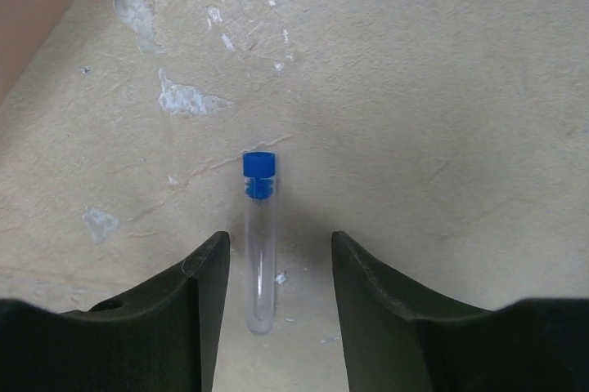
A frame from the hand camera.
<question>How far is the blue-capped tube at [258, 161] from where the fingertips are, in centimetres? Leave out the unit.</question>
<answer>3.4</answer>
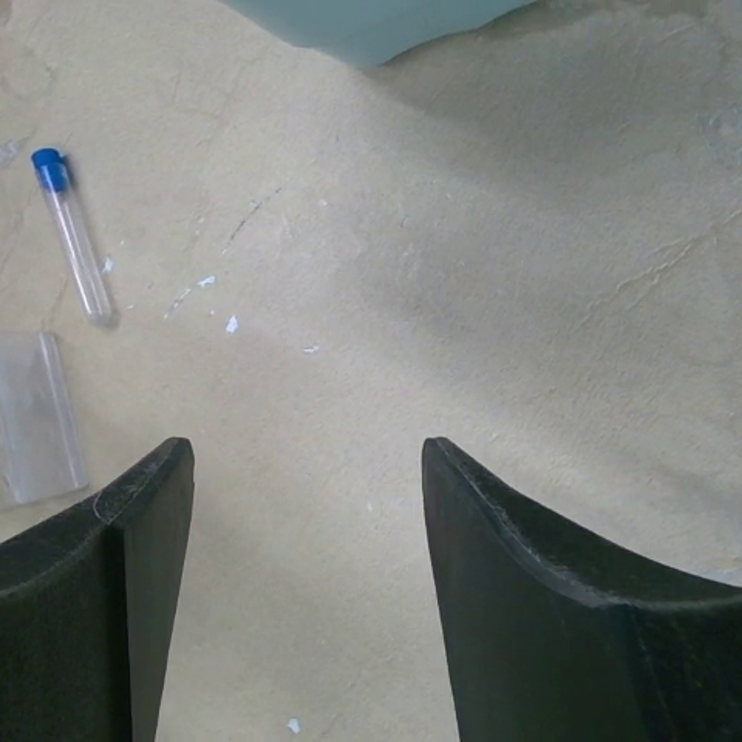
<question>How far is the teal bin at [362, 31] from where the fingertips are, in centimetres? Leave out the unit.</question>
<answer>13.5</answer>
